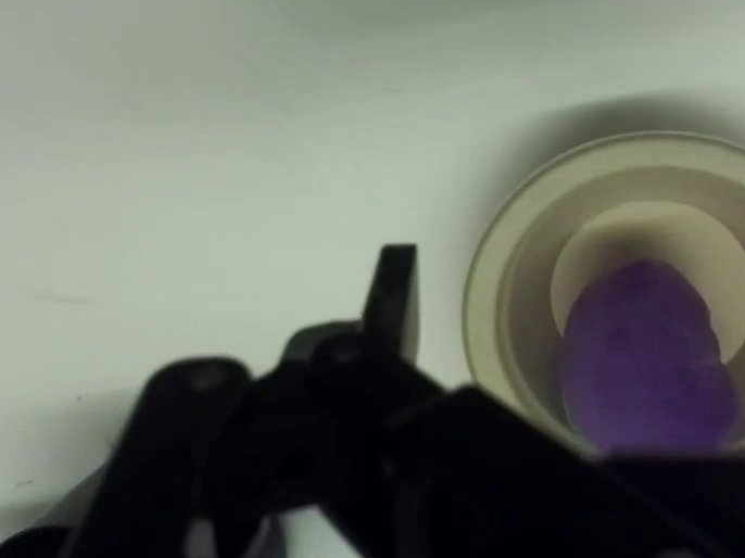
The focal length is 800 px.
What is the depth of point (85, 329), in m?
0.40
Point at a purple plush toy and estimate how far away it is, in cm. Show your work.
Pixel: (645, 376)
Edges: (563, 395), (717, 341)
Size in the image = √((717 − 563)² + (395 − 341)²) = 163 px
Physical size ≈ 6.2 cm
Distance from the camera = focal length × physical size / size in the image = 800 × 6.2 / 163 = 30.4 cm
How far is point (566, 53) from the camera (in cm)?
33.9
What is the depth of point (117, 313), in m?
0.40
